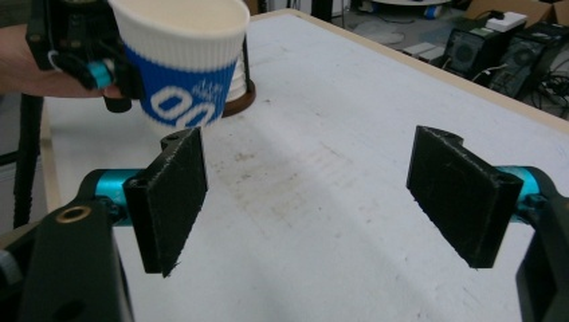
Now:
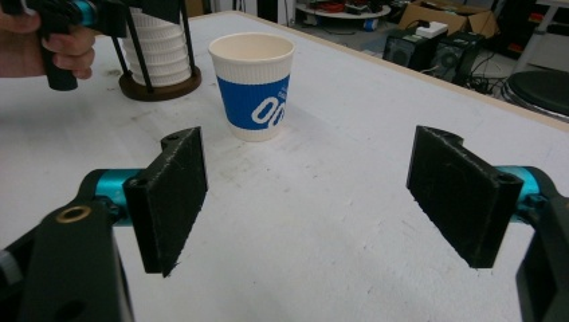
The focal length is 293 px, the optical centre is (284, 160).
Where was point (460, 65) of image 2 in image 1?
[538, 62]
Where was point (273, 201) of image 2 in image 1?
[323, 249]
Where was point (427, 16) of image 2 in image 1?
[501, 5]
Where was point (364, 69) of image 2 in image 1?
[427, 87]
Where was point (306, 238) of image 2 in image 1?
[357, 297]
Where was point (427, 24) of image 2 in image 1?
[501, 16]
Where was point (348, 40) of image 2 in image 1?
[405, 30]
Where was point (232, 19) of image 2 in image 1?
[286, 21]
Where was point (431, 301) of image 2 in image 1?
out of view
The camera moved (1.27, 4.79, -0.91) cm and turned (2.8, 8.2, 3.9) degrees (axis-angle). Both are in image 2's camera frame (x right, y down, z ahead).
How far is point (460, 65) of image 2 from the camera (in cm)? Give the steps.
Match in image 1: (538, 62)
Lens distortion: small
With the camera's turn undone = (538, 62) rotated by (-2.8, -8.2, -3.9) degrees = (464, 73)
Parallax in y = 73 - 65 = 8 px, too small to triangulate
Depth by eye ≈ 157.5 cm
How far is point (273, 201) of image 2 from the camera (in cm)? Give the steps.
Match in image 1: (323, 249)
Lens distortion: small
With the camera's turn undone = (323, 249) rotated by (-2.8, -8.2, -3.9) degrees = (288, 262)
Parallax in y = 262 - 201 = 61 px
Pixels from centre = 262 - 160 = 102 px
Depth = (focal length × move down - pixels from centre × move ahead) / parallax = (293 × 4.79 - 102 × (-0.91)) / 61 = (1403.47 - (-92.82)) / 61 = 1496.29 / 61 = 24.5 cm
